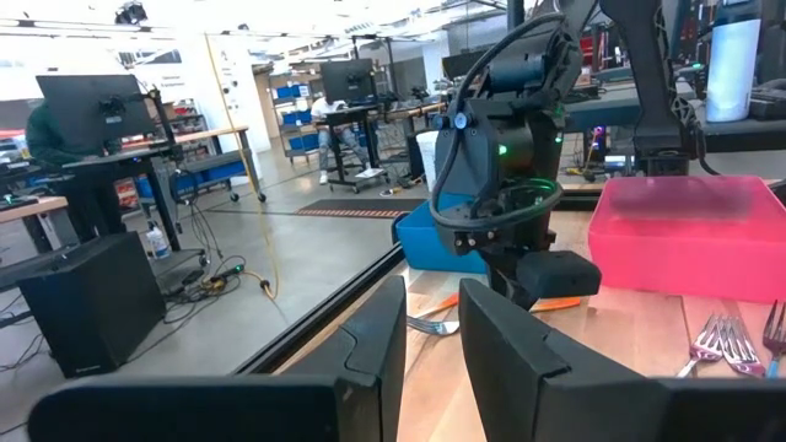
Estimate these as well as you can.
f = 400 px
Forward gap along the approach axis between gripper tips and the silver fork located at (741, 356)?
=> ~174 millimeters
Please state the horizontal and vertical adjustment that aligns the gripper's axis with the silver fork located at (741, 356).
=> Right: 275 millimeters / down: 159 millimeters
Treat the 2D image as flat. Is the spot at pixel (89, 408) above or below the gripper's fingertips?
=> Below
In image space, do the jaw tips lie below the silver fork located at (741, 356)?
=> No
